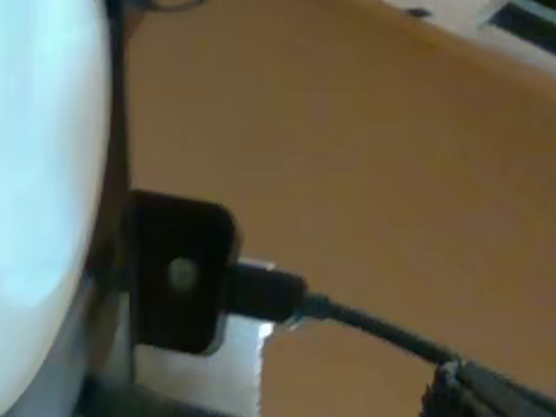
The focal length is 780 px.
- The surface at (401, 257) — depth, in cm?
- 97.2 cm.
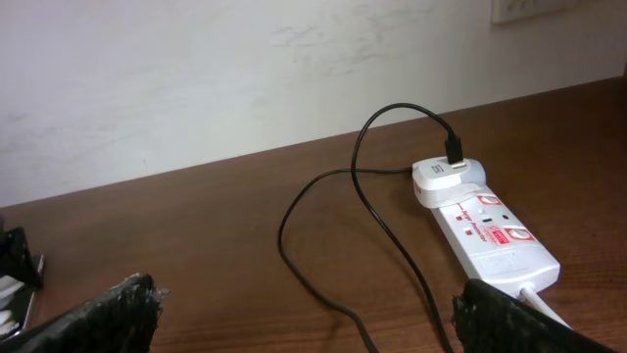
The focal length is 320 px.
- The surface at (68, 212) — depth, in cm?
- 60.1 cm.
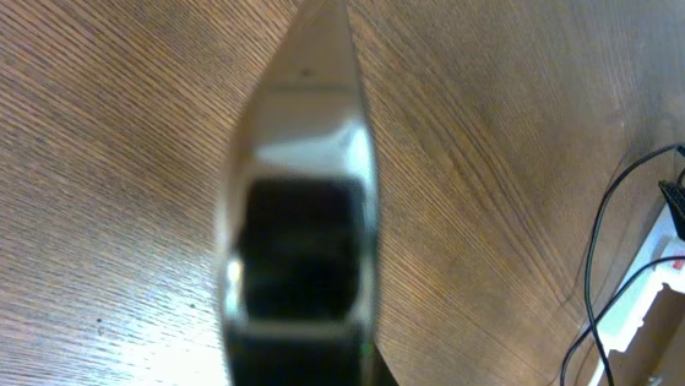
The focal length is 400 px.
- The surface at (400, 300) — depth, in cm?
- 27.2 cm.
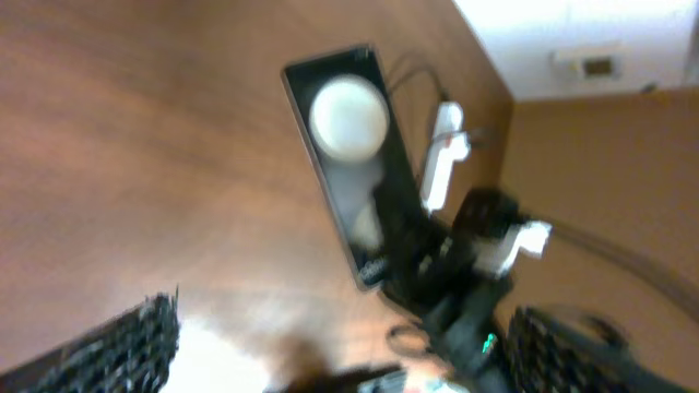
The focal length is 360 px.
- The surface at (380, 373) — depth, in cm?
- 66.2 cm.
